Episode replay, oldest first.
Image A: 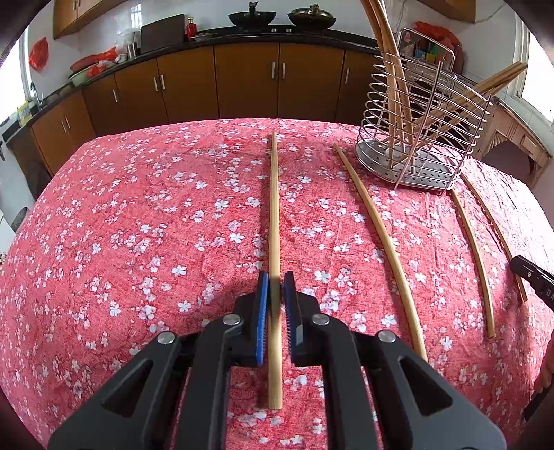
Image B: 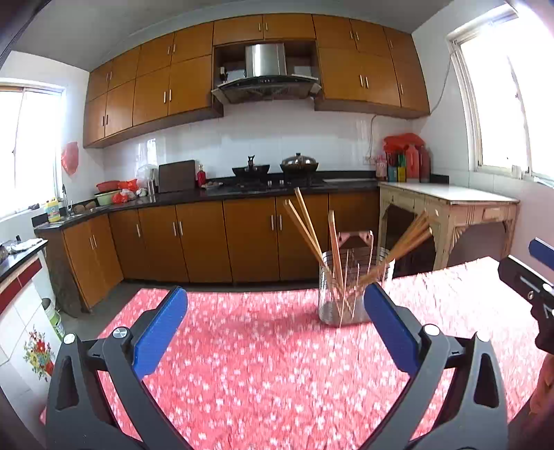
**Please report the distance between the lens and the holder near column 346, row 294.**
38.5 centimeters

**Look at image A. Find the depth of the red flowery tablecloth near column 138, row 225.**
15.5 centimeters

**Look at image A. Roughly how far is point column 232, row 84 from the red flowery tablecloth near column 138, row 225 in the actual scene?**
125.3 centimeters

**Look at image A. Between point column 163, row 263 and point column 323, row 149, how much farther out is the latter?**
9.6 centimeters

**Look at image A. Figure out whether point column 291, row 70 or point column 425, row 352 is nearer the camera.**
point column 425, row 352

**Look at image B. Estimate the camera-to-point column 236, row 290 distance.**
162.0 centimeters

